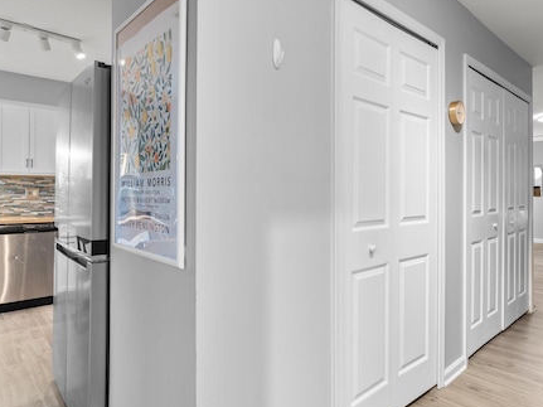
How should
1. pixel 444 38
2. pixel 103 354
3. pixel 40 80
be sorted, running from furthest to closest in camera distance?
pixel 40 80 > pixel 444 38 > pixel 103 354

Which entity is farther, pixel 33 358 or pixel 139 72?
pixel 33 358

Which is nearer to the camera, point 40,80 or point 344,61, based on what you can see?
point 344,61

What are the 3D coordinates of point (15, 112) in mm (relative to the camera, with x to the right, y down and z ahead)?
(-2726, -989, 4588)

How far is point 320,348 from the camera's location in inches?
64.3

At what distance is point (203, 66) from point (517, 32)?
9.45 ft

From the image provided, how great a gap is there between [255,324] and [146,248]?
1.65ft

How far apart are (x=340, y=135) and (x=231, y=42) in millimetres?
618

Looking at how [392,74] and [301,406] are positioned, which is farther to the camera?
[392,74]

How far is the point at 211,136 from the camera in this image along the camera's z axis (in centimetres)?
127

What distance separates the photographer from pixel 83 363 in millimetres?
1991

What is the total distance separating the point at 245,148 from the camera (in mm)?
1351

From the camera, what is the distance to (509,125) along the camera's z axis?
3192mm

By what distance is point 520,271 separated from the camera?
353 centimetres

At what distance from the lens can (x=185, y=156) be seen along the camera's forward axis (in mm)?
1301

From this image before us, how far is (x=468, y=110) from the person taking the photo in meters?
2.56

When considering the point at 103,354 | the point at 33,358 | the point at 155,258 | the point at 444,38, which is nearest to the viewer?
the point at 155,258

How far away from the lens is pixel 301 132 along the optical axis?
60.4 inches

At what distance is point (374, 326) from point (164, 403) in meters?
0.98

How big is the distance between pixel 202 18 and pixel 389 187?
3.91 feet

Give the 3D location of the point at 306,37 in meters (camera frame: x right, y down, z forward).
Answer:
(0.14, -0.66, 1.55)

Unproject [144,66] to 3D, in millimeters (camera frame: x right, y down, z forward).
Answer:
(-479, -528, 1564)

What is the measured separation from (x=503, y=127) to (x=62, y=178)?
3.20 metres
